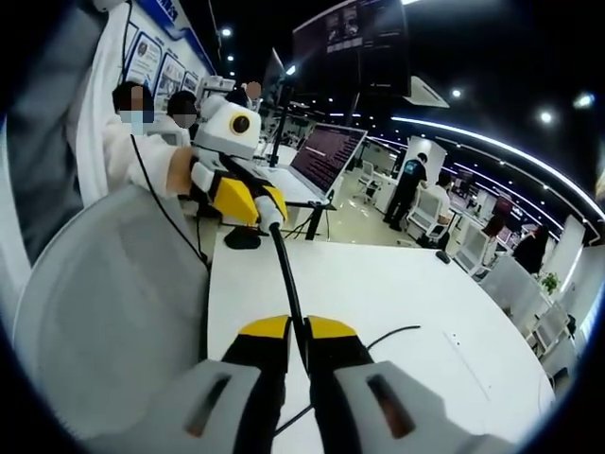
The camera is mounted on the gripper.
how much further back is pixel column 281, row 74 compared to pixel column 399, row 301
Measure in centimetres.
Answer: 68.7 cm.
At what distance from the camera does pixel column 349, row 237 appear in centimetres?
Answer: 258.0 cm.
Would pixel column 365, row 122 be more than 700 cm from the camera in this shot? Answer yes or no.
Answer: No.
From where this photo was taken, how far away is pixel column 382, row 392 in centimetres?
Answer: 4.3 cm.
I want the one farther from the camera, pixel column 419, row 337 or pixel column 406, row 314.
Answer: Pixel column 406, row 314.
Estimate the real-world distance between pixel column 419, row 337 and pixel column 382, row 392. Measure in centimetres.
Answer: 48.3 cm.
